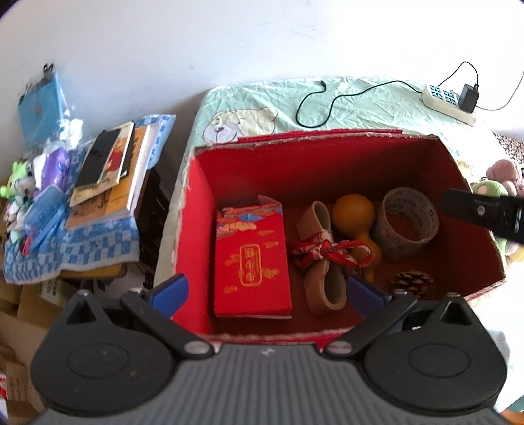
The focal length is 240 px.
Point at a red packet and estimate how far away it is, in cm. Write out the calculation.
Location: (252, 261)
Endpoints: (214, 257), (287, 257)
Span in the image = 287 − 214 = 73 px
Real span ≈ 8.1 cm
Depth = focal length × real span / span in the image = 240 × 8.1 / 73 = 26.6 cm
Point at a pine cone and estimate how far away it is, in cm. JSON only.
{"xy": [411, 282], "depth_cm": 23.0}
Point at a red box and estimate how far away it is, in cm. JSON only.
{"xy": [327, 156], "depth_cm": 26.5}
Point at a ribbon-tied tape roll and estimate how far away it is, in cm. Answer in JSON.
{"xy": [322, 258], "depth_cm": 25.3}
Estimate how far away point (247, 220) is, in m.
0.287
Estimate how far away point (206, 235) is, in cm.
26.6
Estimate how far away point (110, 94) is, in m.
0.521
